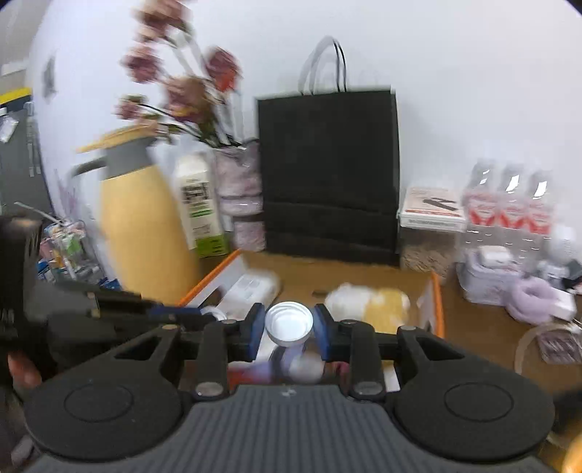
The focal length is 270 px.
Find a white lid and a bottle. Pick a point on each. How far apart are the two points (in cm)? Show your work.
White lid: at (287, 321), depth ≈ 13.5 cm
Bottle: at (479, 199), depth ≈ 38.8 cm
Difference across the image ≈ 35.3 cm
Depth difference = 38.8 - 13.5 = 25.3 cm
Total distance = √(difference across the image² + depth difference²) = √(35.3² + 25.3²) = 43.4 cm
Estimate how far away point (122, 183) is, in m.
0.321
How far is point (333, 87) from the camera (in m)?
0.452
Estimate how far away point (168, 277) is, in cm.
38.4
